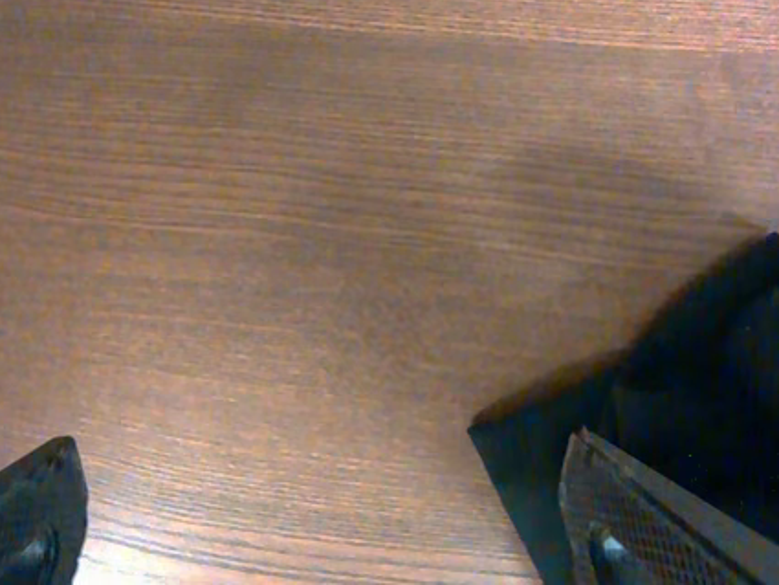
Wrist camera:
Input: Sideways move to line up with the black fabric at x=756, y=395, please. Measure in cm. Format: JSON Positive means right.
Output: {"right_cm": 19.5}
